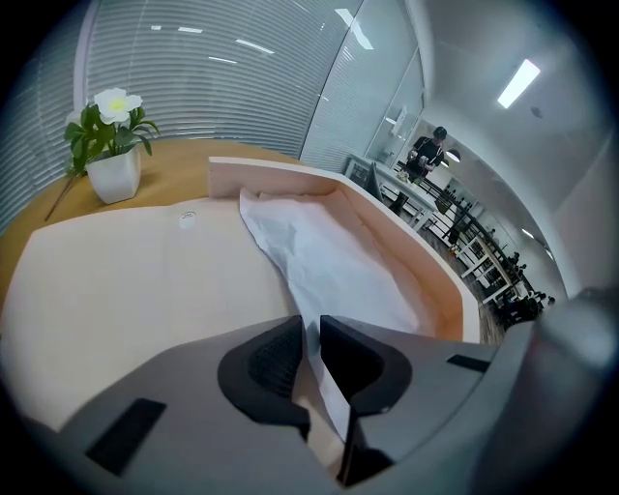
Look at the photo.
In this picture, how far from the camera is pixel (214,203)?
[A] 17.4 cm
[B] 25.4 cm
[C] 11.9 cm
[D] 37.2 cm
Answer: [A] 17.4 cm
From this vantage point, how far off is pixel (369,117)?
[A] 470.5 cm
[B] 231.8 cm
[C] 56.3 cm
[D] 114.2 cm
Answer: [D] 114.2 cm
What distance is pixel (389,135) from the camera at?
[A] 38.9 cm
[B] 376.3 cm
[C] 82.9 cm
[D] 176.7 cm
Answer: [D] 176.7 cm
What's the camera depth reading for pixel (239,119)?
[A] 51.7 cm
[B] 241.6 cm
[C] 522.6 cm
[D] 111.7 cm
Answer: [A] 51.7 cm
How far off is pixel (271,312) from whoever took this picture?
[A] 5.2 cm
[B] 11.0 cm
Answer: [B] 11.0 cm
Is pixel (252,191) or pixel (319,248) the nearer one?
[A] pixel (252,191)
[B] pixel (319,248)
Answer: [B] pixel (319,248)
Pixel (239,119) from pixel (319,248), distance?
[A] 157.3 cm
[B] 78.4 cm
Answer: [B] 78.4 cm
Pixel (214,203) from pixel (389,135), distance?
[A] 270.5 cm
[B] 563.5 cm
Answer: [A] 270.5 cm
